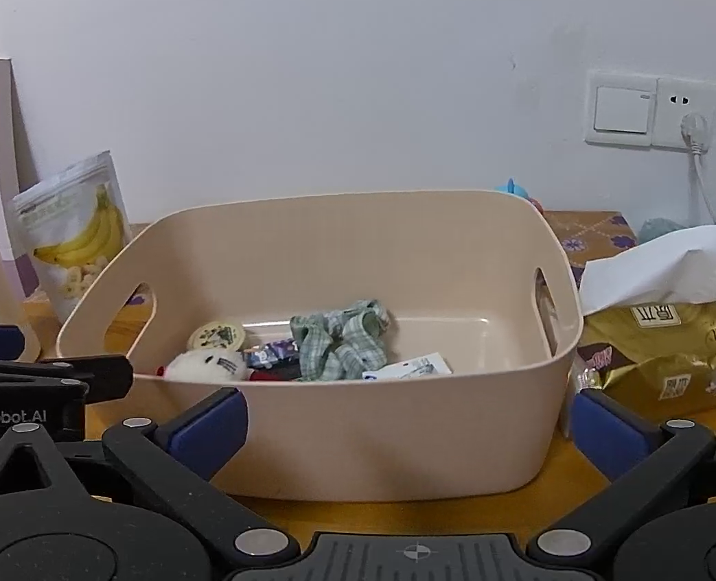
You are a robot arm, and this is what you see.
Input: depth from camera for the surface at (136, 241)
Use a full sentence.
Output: The surface at (136, 241) has a depth from the camera of 36.6 cm.
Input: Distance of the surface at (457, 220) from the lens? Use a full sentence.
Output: Measured from the camera, the surface at (457, 220) is 38.4 cm away.
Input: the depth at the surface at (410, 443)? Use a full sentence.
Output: Along the camera's viewing axis, the surface at (410, 443) is 24.1 cm out.
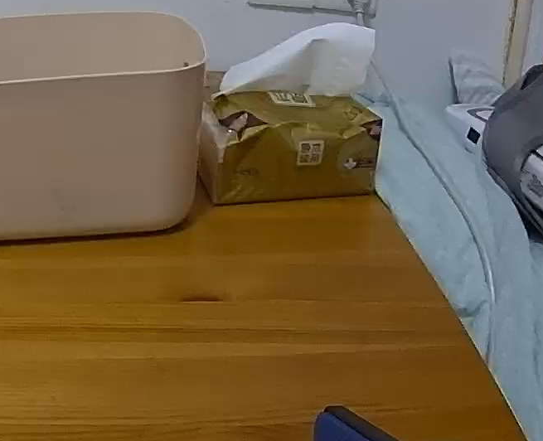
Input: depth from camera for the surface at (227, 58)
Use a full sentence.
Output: The surface at (227, 58) has a depth from the camera of 78.0 cm.
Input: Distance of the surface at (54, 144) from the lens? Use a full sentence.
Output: Measured from the camera, the surface at (54, 144) is 34.8 cm away.
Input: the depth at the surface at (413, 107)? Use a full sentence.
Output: Along the camera's viewing axis, the surface at (413, 107) is 63.6 cm out.
